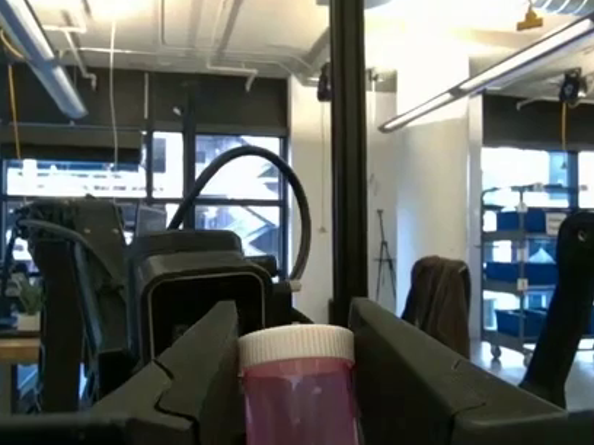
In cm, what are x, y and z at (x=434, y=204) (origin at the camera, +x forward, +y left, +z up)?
(468.9, -129.7, 16.8)

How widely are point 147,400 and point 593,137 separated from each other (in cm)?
641.8

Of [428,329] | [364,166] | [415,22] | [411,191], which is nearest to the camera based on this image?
[364,166]

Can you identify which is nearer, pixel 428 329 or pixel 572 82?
pixel 428 329

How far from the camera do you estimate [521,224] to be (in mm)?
4925

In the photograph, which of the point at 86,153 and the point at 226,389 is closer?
the point at 226,389

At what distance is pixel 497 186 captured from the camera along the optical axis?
5070 millimetres

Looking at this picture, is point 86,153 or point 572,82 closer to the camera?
point 86,153

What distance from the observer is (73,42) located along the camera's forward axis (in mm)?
3915

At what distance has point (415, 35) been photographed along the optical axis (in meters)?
4.06

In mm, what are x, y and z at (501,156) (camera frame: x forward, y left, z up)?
(5151, -2094, 678)

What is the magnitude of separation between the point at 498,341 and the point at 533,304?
47.0cm

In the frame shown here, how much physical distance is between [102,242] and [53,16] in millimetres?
3976

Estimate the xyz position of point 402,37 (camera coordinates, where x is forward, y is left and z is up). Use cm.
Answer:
(408.2, -85.9, 153.7)

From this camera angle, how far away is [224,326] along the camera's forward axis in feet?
0.29

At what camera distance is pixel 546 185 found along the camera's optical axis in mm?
5185

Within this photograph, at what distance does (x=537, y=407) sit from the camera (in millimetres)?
63

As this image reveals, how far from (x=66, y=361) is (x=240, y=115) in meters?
4.47

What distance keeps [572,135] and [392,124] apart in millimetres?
2163

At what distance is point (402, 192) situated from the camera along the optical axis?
4.78 metres

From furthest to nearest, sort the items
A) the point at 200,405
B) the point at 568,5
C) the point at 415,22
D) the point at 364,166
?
the point at 415,22 > the point at 568,5 > the point at 364,166 > the point at 200,405

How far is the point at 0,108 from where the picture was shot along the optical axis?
3.98 m

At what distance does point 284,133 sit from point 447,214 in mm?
1783
